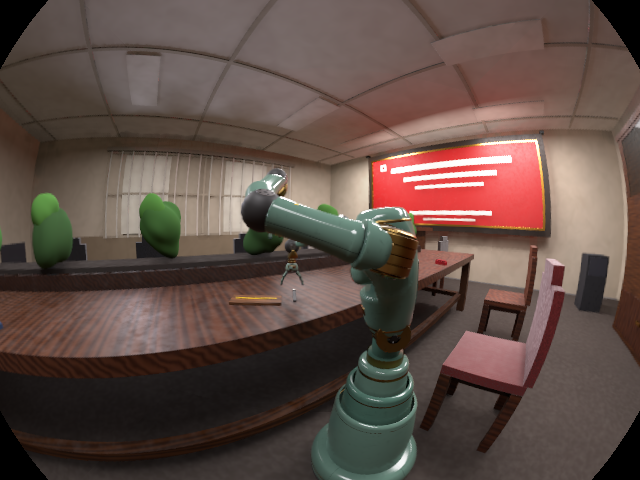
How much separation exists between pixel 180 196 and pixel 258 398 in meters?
4.910

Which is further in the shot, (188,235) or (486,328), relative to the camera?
(188,235)

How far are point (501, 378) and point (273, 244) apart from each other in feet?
4.804

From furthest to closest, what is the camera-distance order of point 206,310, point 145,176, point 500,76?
1. point 145,176
2. point 500,76
3. point 206,310

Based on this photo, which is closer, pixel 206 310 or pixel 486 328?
pixel 206 310

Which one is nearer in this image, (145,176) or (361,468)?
(361,468)

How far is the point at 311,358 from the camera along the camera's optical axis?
1.641m

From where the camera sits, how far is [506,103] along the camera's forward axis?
215.0 cm

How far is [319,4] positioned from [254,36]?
835mm

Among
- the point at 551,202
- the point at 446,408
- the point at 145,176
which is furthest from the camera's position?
the point at 145,176

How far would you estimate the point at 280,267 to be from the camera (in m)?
1.412

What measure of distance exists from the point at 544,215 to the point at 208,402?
5.104m

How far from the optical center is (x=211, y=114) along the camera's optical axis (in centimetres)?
335.8

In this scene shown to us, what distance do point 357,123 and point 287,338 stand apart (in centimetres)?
443.3

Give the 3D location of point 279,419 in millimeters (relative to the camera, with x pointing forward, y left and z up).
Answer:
(751, 185, -821)

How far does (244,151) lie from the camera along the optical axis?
539.5 centimetres

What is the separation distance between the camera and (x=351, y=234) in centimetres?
37.9

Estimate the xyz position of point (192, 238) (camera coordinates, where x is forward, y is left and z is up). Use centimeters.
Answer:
(466.6, 308.0, 3.6)

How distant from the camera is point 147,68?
62.37 inches

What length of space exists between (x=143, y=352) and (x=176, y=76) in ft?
11.339

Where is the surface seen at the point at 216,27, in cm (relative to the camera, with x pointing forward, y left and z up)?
(134.0, 110.3, 226.4)

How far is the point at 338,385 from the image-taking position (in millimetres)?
1006

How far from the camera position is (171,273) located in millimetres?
973
